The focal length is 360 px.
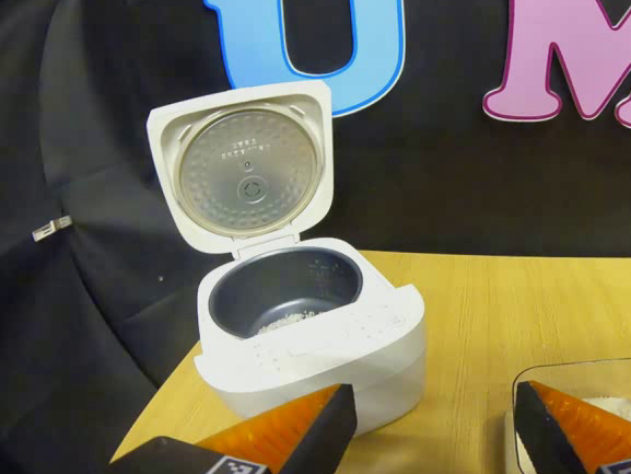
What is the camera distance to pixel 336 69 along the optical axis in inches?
18.07

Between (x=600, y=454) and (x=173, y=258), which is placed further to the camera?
(x=173, y=258)

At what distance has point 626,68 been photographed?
0.283m

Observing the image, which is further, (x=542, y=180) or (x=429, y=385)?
(x=542, y=180)

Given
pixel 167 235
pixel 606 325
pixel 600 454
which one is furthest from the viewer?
pixel 167 235

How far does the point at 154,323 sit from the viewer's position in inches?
32.20

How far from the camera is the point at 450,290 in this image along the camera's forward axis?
1.937 ft

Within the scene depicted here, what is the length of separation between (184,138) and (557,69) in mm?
504

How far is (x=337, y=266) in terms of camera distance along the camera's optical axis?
50.4 centimetres

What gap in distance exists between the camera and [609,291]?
46.0cm

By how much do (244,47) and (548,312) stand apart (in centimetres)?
69.7

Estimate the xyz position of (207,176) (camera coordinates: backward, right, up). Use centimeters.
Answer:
(-45.6, -15.1, 8.8)

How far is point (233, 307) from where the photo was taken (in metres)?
0.482

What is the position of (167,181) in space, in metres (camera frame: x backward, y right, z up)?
(-0.431, -0.200, 0.078)

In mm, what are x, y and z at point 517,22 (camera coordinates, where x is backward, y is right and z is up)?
(-316, 229, 322)

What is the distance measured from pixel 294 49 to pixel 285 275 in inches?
15.12

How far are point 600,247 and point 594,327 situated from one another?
0.705 feet

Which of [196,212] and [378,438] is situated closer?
[378,438]

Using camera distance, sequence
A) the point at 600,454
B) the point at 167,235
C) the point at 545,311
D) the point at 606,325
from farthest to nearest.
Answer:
1. the point at 167,235
2. the point at 545,311
3. the point at 606,325
4. the point at 600,454

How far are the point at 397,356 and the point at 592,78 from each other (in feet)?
1.563

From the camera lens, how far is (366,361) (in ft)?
0.915

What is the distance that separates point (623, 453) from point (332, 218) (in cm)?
62.0

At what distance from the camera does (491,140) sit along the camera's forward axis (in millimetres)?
454
